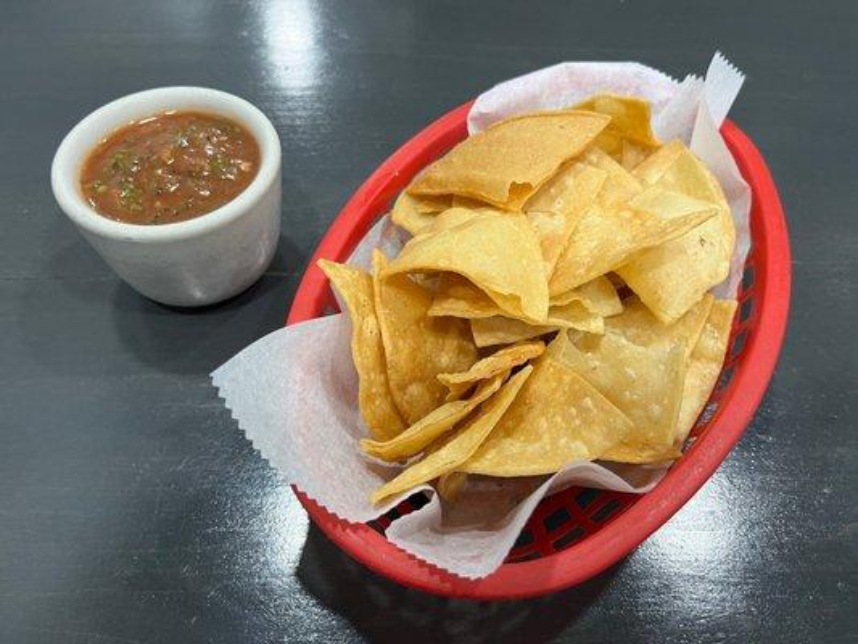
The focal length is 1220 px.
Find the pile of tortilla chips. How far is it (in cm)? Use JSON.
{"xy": [543, 301], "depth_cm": 44.9}
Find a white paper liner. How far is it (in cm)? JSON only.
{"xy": [324, 377], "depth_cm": 48.3}
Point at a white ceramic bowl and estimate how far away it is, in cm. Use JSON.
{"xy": [189, 242], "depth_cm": 49.3}
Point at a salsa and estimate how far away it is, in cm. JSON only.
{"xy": [169, 168], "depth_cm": 51.6}
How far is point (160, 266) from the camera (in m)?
0.507
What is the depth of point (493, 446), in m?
0.453
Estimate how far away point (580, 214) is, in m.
0.489
